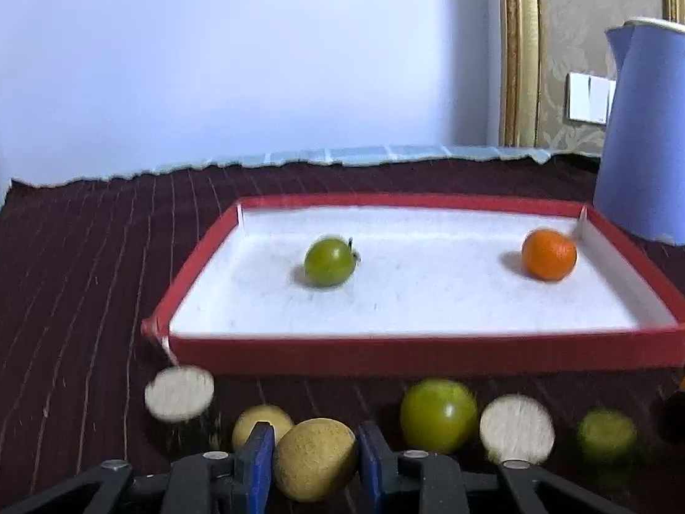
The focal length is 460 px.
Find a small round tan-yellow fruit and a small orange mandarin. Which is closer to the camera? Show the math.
Small round tan-yellow fruit: pixel (314, 465), depth: about 12.7 cm
Small orange mandarin: pixel (547, 252), depth: about 29.4 cm
Depths: 12.7 < 29.4
Answer: small round tan-yellow fruit
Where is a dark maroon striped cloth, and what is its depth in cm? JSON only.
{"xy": [15, 375], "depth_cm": 25.2}
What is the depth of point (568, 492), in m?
0.08
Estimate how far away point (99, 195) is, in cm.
55.1
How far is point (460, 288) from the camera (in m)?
0.30
